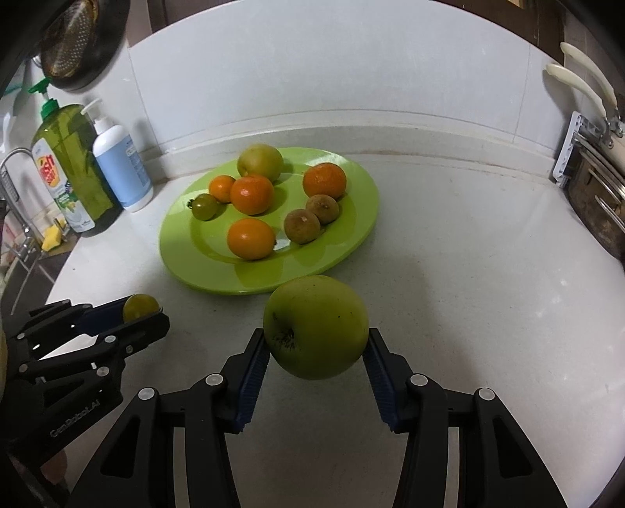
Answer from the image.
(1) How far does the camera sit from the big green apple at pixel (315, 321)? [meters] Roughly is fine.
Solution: 0.09
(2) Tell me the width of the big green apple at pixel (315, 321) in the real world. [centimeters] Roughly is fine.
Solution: 5
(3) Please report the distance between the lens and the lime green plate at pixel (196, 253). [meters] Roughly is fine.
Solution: 0.19
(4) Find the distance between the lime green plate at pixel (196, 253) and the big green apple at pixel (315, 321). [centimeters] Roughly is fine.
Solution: 15
